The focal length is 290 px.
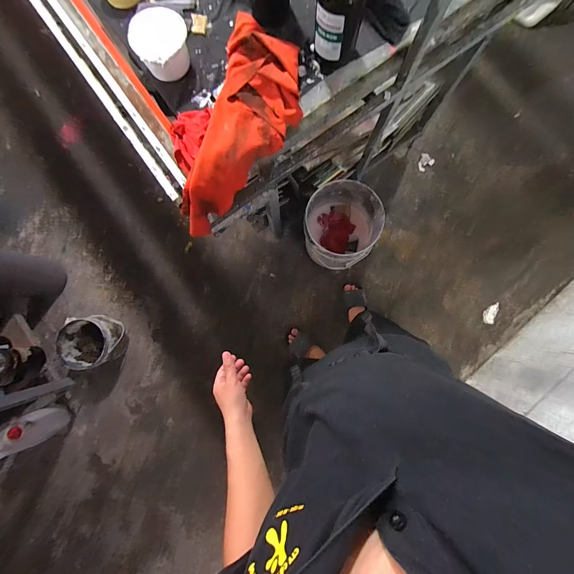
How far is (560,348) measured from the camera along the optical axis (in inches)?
43.53

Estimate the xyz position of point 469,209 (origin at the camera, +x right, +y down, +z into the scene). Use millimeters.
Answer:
(922, -393, 1466)

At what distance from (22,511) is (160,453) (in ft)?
2.21

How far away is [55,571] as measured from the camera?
1352 millimetres

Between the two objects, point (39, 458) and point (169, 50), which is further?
point (39, 458)

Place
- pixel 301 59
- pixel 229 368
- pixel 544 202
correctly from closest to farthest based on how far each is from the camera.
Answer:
pixel 229 368 < pixel 301 59 < pixel 544 202

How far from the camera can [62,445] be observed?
1323 millimetres

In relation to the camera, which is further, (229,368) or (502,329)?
(502,329)

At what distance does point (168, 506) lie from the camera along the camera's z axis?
132.1cm

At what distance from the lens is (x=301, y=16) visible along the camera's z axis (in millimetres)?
699

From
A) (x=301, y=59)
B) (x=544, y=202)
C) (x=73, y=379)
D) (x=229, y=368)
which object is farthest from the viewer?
(x=544, y=202)

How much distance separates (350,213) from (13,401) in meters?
1.53

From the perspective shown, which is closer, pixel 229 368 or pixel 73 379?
pixel 229 368

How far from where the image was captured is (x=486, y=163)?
149.5 centimetres

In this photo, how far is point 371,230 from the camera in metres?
1.24

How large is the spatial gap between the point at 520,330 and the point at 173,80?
164.5cm

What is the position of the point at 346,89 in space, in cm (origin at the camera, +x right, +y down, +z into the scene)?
(14.2, -46.9, 69.0)

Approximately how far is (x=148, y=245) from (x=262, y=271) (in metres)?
0.57

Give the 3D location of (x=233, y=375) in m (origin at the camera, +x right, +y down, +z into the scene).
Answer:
(-0.109, 0.181, 0.593)

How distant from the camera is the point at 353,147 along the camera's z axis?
118.0cm

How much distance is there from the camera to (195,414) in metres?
1.36

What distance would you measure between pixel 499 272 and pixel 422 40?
1.16m

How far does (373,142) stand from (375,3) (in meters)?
0.38
